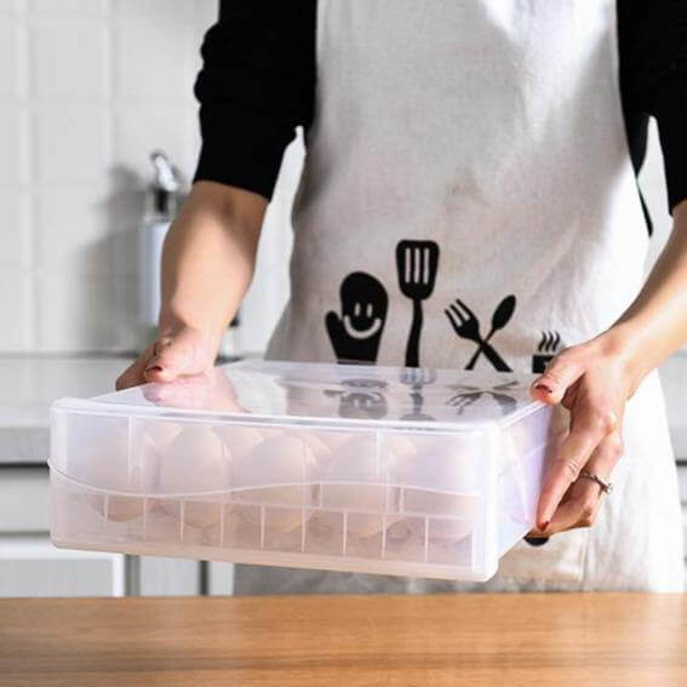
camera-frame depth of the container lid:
1.29 m
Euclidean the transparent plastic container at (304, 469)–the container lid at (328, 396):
0.12 m
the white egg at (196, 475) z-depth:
1.20 m
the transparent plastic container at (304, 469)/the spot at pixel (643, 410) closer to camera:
the transparent plastic container at (304, 469)
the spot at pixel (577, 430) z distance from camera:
1.33 m
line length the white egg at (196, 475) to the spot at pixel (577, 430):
0.26 m
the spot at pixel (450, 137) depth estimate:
1.65 m
